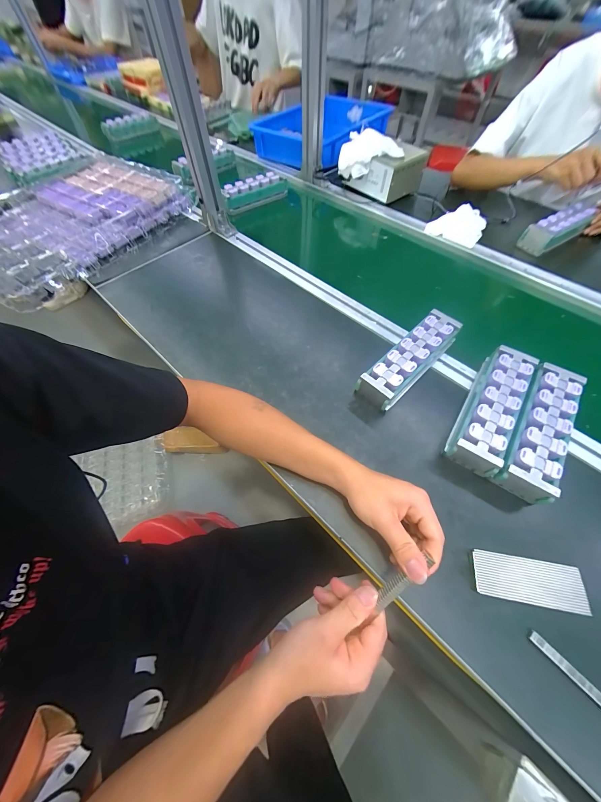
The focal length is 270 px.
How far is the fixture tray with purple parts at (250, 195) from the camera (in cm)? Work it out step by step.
Endpoints: (224, 201), (285, 180)
Real size: about 17.5 cm
Size in pixels = sqrt((285 - 224)^2 + (201 - 180)^2) = 65 px
Depth = focal length * real size / size in pixels = 270 * 17.5 / 65 = 72.7 cm
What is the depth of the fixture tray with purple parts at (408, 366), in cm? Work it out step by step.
Endpoints: (450, 317), (367, 401)
Real size: about 18.5 cm
Size in pixels = sqrt((450 - 367)^2 + (401 - 317)^2) = 118 px
Depth = focal length * real size / size in pixels = 270 * 18.5 / 118 = 42.3 cm
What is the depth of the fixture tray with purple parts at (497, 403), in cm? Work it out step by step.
Endpoints: (516, 350), (468, 470)
Real size: about 18.1 cm
Size in pixels = sqrt((516 - 468)^2 + (470 - 350)^2) = 129 px
Depth = focal length * real size / size in pixels = 270 * 18.1 / 129 = 37.9 cm
